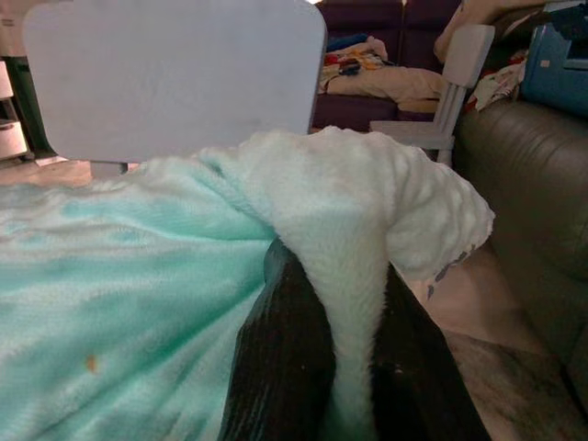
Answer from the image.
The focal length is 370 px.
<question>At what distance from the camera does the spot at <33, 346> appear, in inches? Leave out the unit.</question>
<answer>3.4</answer>
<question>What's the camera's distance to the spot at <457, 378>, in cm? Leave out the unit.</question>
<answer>6.1</answer>
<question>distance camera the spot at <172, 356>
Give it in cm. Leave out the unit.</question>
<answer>8.8</answer>
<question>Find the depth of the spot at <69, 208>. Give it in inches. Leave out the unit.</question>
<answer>5.0</answer>
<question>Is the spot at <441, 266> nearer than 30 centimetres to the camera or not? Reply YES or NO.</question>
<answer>YES</answer>
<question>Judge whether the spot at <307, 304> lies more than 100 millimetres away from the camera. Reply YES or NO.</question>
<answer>NO</answer>
